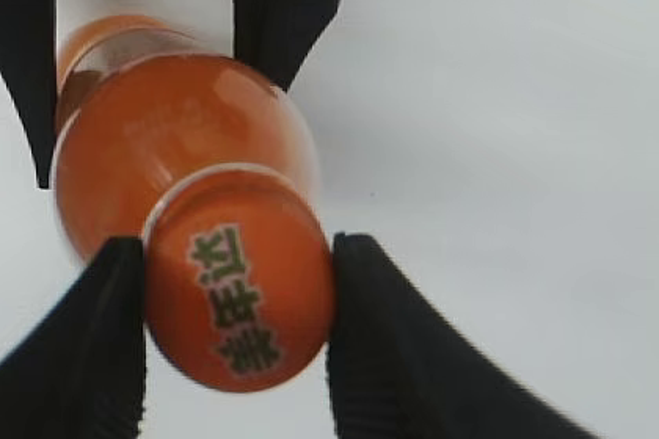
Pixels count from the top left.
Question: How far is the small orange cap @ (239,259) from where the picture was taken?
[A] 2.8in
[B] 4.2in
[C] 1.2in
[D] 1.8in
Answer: B

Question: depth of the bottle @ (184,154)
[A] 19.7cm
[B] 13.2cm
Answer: B

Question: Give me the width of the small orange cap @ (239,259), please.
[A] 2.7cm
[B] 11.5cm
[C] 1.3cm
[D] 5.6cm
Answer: A

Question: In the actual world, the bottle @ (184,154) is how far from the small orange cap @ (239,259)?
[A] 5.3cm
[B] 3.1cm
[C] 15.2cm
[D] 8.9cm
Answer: B

